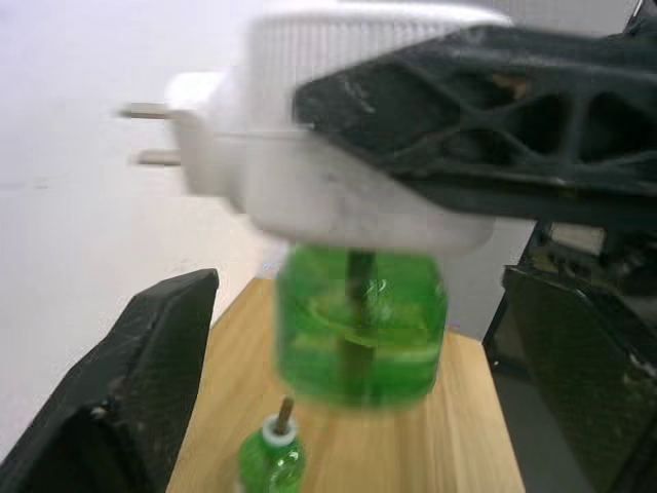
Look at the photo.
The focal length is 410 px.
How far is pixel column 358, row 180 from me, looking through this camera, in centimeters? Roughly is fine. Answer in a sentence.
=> I'd estimate 7 centimeters.
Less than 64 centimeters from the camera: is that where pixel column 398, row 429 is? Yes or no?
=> Yes
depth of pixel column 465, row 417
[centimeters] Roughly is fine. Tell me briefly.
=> Depth: 35 centimeters.
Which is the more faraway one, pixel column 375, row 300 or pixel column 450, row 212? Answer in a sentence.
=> Pixel column 375, row 300 is farther.
